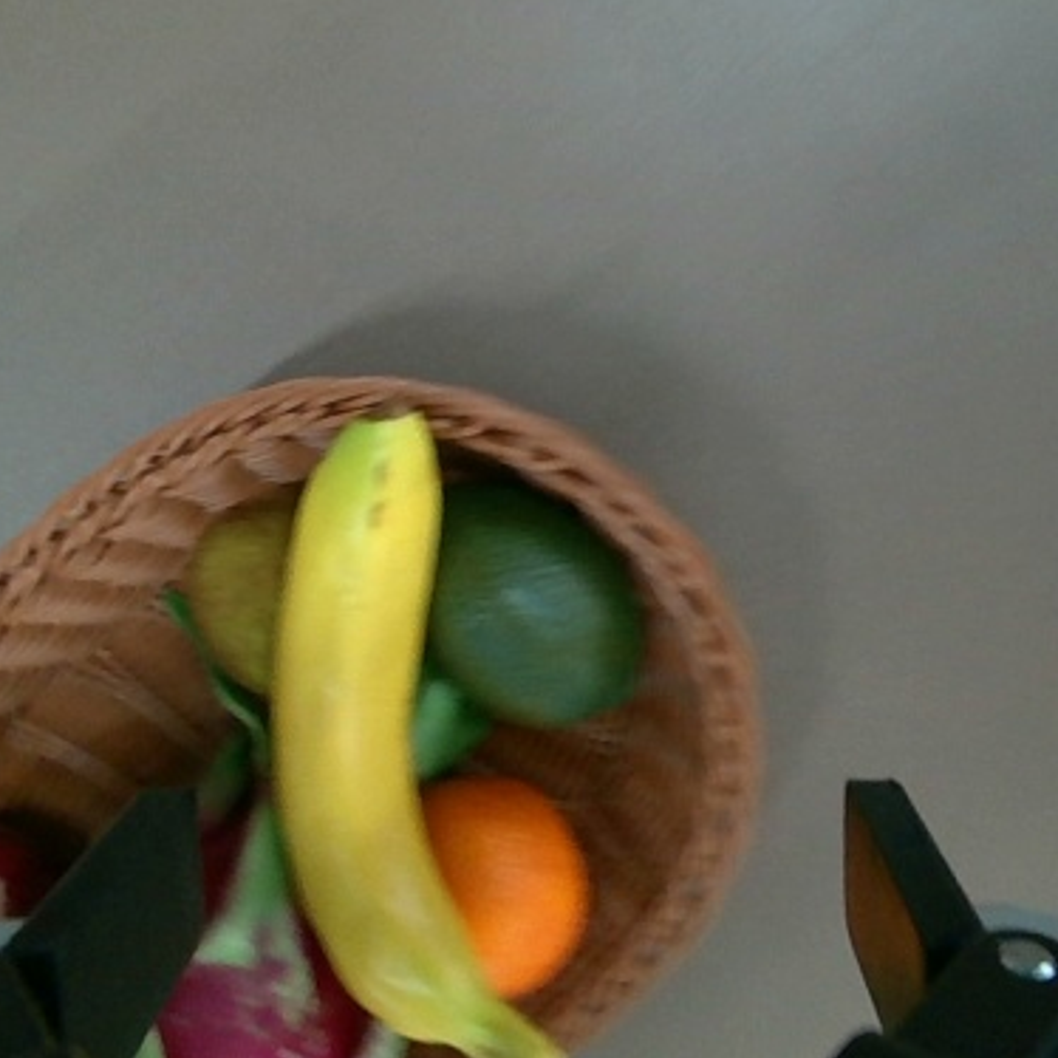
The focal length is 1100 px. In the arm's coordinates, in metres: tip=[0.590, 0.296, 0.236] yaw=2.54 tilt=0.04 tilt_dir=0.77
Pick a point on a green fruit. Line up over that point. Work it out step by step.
Green fruit: at (536, 601)
Going straight down, the gripper lands at: (559, 512)
Gap right in the image ≈ -0.007 m
Gap up in the image ≈ -0.024 m
Image right, in the arm's axes = (cos(yaw), sin(yaw)) = (cos(2.54), sin(2.54)) = (-0.824, 0.566)
Image up, in the arm's axes = (-sin(yaw), cos(yaw)) = (-0.566, -0.824)
Move = gap right × image right + gap up × image up = -0.007 × (-0.824, 0.566) + (-0.024) × (-0.566, -0.824) = (0.019, 0.016) m
New position = tip + move = (0.590, 0.296) + (0.019, 0.016) = (0.609, 0.312) m
Distance to move = √(0.019² + 0.016²) = 0.025 m
Lined up before the move (within 0.02 m)? 0.025 ≥ 0.02, so no
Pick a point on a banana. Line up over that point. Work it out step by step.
Banana: at (377, 903)
Going straight down, the gripper lands at: (559, 512)
Gap right in the image ≈ -0.051 m
Gap up in the image ≈ -0.101 m
Image right, in the arm's axes = (cos(yaw), sin(yaw)) = (cos(2.54), sin(2.54)) = (-0.824, 0.566)
Image up, in the arm's axes = (-sin(yaw), cos(yaw)) = (-0.566, -0.824)
Move = gap right × image right + gap up × image up = -0.051 × (-0.824, 0.566) + (-0.101) × (-0.566, -0.824) = (0.099, 0.054) m
New position = tip + move = (0.590, 0.296) + (0.099, 0.054) = (0.689, 0.350) m
Distance to move = √(0.099² + 0.054²) = 0.113 m
Lined up before the move (within 0.02 m)? 0.113 ≥ 0.02, so no
